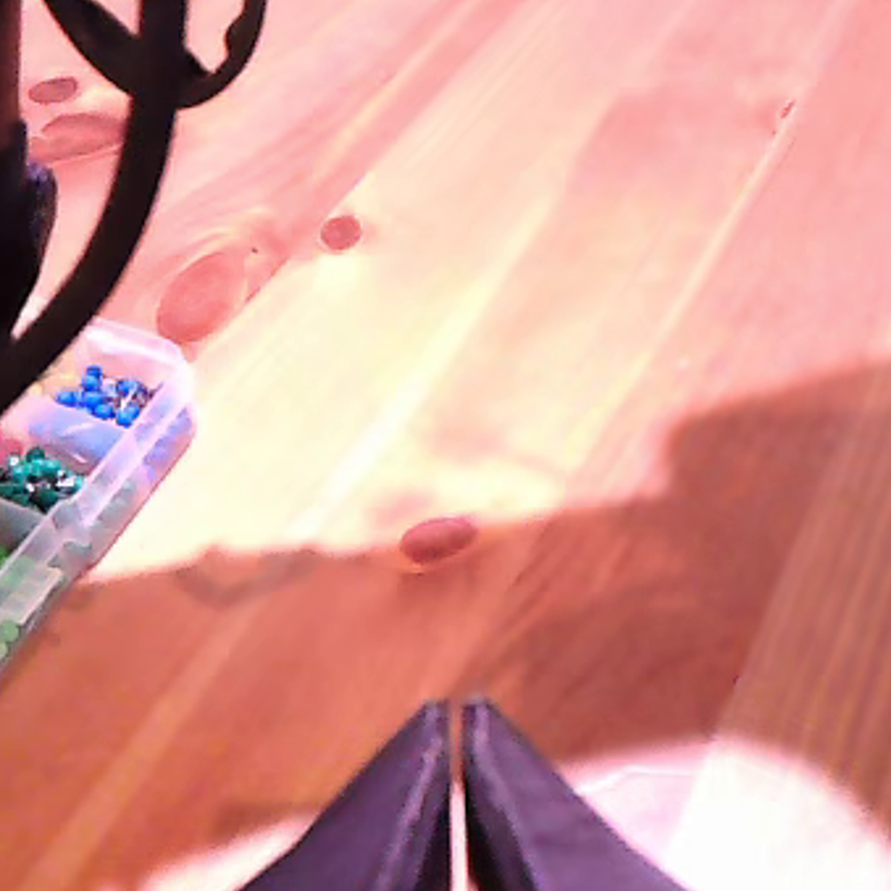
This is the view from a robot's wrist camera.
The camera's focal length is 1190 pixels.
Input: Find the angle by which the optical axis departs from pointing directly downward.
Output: approx. 41 deg
